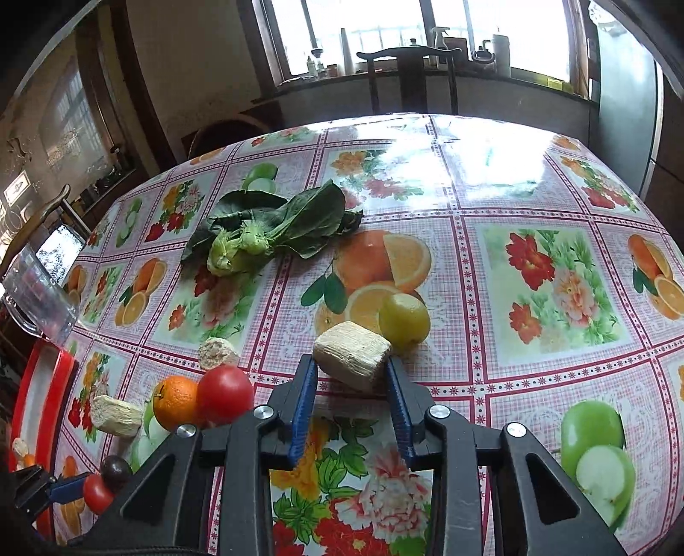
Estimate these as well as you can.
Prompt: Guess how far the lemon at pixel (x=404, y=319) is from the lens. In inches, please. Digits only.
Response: 4.8

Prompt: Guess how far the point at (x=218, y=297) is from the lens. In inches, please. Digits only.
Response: 7.3

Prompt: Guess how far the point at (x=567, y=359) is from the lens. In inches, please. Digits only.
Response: 4.0

